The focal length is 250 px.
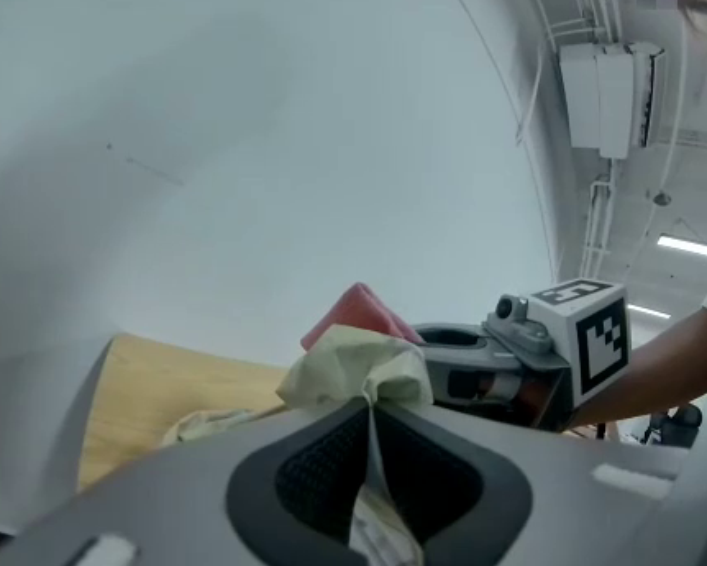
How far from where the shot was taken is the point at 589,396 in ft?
0.393

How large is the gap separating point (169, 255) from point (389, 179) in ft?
1.638

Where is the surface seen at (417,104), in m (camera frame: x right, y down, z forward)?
(0.173, -0.503, 0.584)

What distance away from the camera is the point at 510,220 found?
3.885ft

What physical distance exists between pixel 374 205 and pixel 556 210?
2.632 m

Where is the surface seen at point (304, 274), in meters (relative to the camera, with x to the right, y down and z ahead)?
(-0.100, -0.016, 0.498)

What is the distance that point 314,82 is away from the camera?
407 millimetres

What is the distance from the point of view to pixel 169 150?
11.86 inches

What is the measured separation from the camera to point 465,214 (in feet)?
2.779

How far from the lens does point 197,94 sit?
0.299 meters

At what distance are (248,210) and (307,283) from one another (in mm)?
184

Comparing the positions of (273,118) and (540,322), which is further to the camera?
(273,118)

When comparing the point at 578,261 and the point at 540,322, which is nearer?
the point at 540,322

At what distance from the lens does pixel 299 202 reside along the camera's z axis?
45.7cm

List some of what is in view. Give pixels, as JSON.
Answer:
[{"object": "umbrella", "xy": [353, 360]}]

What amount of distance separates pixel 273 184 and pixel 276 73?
0.213 meters

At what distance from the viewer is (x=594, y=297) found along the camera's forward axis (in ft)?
0.424
